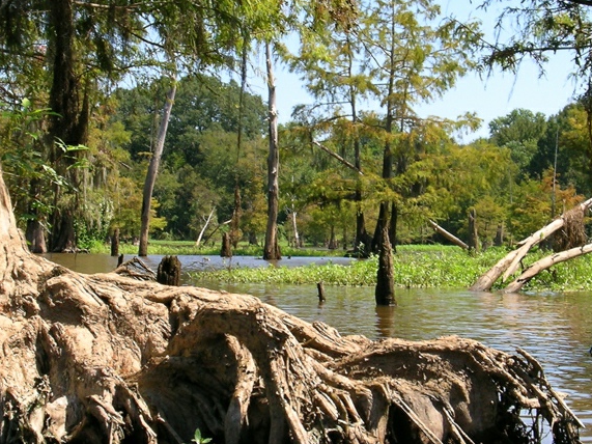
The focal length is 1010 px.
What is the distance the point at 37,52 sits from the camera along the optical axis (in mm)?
13536

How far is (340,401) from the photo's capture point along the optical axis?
22.1ft

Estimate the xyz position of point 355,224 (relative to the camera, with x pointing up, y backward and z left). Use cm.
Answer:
(-16, -6209, -363)

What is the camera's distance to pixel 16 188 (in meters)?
11.0

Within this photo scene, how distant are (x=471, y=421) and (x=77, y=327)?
2.98 meters

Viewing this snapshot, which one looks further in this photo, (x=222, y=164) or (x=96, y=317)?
(x=222, y=164)

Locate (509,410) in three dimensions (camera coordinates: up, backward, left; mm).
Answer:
(-1421, -7599, -1612)

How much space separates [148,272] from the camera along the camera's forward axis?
35.3 feet

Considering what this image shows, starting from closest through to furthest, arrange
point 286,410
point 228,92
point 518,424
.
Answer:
point 286,410
point 518,424
point 228,92

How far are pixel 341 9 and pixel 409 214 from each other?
28175 mm

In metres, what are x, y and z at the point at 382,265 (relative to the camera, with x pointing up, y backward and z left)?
(-0.88, -20.54, -1.75)

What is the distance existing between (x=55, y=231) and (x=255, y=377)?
28.1 metres

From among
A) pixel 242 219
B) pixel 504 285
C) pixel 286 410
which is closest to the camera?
pixel 286 410

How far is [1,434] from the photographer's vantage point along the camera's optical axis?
6579mm

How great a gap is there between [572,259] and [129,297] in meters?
20.9

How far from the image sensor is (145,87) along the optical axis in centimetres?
1413

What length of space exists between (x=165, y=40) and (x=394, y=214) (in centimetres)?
2895

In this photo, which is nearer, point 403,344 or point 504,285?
point 403,344

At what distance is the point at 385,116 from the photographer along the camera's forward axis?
3908cm

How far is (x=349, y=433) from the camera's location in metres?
6.57

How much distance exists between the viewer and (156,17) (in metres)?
11.8

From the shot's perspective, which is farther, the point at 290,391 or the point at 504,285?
the point at 504,285

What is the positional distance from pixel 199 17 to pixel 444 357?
557cm
